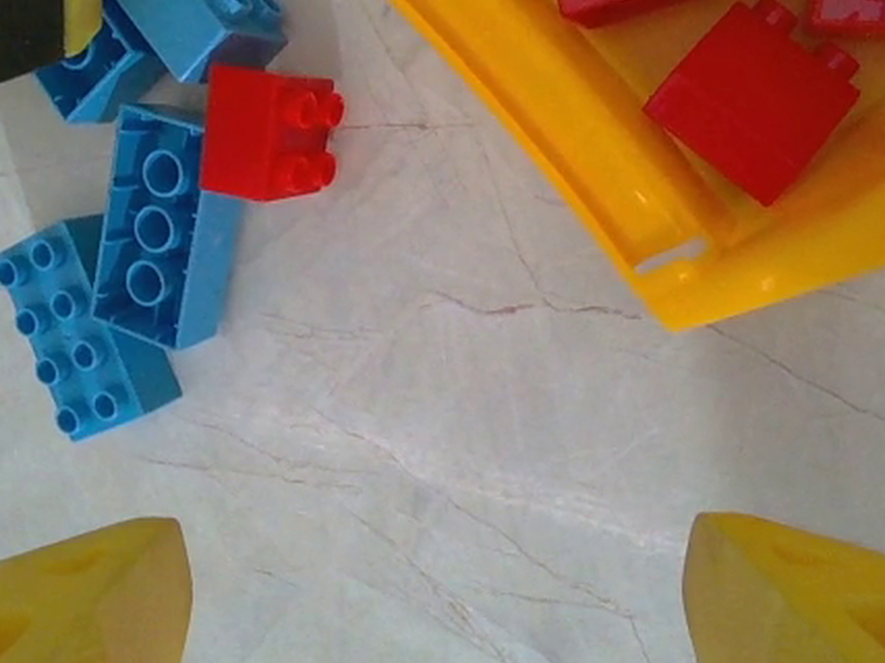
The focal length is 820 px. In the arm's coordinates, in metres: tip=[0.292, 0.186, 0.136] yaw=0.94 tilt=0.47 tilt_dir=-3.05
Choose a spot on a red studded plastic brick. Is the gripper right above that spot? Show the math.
Red studded plastic brick: pixel (755, 102)
Where the gripper would land: (585, 333)
Offset right in the picture ≈ 0.038 m
Offset up in the picture ≈ 0.055 m
Picture right, in the arm's axes = (cos(yaw), sin(yaw)) = (cos(0.94), sin(0.94)) = (0.590, 0.808)
Picture up, in the arm's axes = (-sin(yaw), cos(yaw)) = (-0.808, 0.590)
Move = offset right * picture right + offset up * picture up = 0.038 * (0.590, 0.808) + 0.055 * (-0.808, 0.590) = (-0.022, 0.063) m
Goal = tip + move = (0.292, 0.186) + (-0.022, 0.063) = (0.270, 0.249) m
Length of the move = sqrt((-0.022)^2 + 0.063^2) = 0.067 m
Lined up (within 0.02 m)? 0.067 >= 0.02, so no
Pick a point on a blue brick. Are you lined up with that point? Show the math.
Blue brick: pixel (106, 378)
Where the gripper would land: (585, 333)
Offset right in the picture ≈ -0.139 m
Offset up in the picture ≈ -0.018 m
Picture right, in the arm's axes = (cos(yaw), sin(yaw)) = (cos(0.94), sin(0.94)) = (0.590, 0.808)
Picture up, in the arm's axes = (-sin(yaw), cos(yaw)) = (-0.808, 0.590)
Move = offset right * picture right + offset up * picture up = -0.139 * (0.590, 0.808) + (-0.018) * (-0.808, 0.590) = (-0.067, -0.123) m
Goal = tip + move = (0.292, 0.186) + (-0.067, -0.123) = (0.225, 0.063) m
Length of the move = sqrt((-0.067)^2 + (-0.123)^2) = 0.140 m
Lined up (within 0.02 m)? 0.140 >= 0.02, so no
